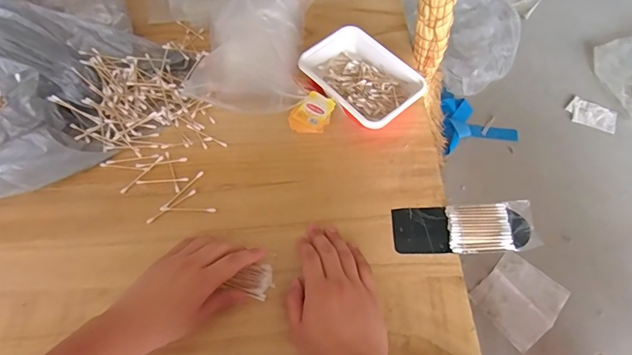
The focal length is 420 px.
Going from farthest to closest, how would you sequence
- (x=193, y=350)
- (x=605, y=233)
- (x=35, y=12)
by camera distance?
(x=605, y=233)
(x=35, y=12)
(x=193, y=350)

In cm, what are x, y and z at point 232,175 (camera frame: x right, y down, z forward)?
(-11.2, -0.3, 56.2)

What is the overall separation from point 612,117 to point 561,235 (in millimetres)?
374

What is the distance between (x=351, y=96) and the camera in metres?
0.57

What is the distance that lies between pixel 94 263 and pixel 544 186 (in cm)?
99.4

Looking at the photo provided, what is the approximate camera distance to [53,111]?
1.864 ft

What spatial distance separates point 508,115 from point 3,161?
3.651 feet

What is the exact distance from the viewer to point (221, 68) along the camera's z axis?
586 millimetres

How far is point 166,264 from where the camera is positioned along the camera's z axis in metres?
0.44

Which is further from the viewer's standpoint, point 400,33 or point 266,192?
point 400,33

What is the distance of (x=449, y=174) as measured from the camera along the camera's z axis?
106.9 cm

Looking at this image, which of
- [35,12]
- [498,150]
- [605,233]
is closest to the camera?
[35,12]

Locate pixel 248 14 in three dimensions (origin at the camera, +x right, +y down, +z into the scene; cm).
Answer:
(-10.0, -24.1, 61.6)

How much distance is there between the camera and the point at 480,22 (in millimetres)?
1274

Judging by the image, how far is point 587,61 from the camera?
1.19 metres

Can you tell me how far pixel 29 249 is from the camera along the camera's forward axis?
0.53 meters

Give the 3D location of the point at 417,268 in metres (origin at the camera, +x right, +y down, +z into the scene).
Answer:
(0.120, 0.107, 0.491)

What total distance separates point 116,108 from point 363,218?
1.279 feet

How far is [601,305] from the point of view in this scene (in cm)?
89.5

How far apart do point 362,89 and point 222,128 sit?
0.675ft

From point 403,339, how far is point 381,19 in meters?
0.49

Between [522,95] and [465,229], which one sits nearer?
[465,229]

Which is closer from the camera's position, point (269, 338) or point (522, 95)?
point (269, 338)
